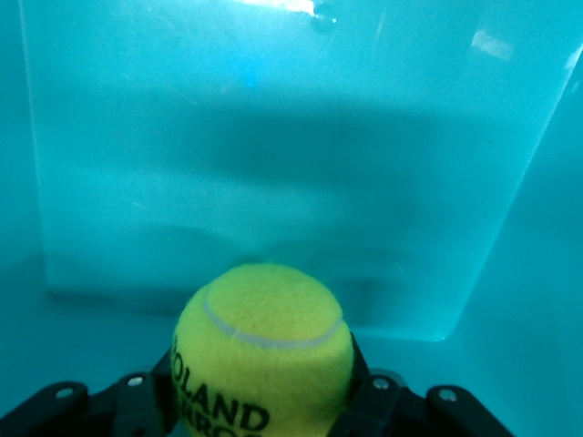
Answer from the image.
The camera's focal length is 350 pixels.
[request] Relative to the camera, is the spot at pixel (179,381) nearer than the spot at pixel (154,298)?
[reply] Yes
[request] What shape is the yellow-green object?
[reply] It is round, like a sphere.
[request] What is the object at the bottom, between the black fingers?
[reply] It is a tennis ball.
[request] Which is nearer to us in this shot, the spot at pixel (454,296) or the tennis ball seen at (264,351)?
[reply] tennis ball seen at (264,351)
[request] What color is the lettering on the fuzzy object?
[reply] Black
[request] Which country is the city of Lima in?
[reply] Lima is in Peru.
